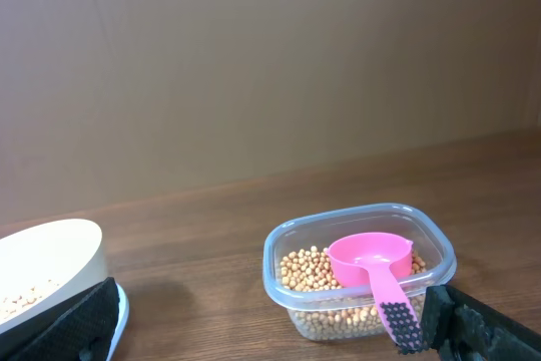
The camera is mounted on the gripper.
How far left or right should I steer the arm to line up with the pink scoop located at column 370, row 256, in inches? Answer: Right by 4 inches.
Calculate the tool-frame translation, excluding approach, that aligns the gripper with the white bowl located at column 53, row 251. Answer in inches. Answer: Left by 10 inches and down by 6 inches.
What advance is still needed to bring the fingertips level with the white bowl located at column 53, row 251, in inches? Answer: 9 inches.
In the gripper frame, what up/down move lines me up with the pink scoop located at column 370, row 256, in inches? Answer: Down by 5 inches.
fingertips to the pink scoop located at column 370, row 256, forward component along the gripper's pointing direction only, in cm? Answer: 19 centimeters.
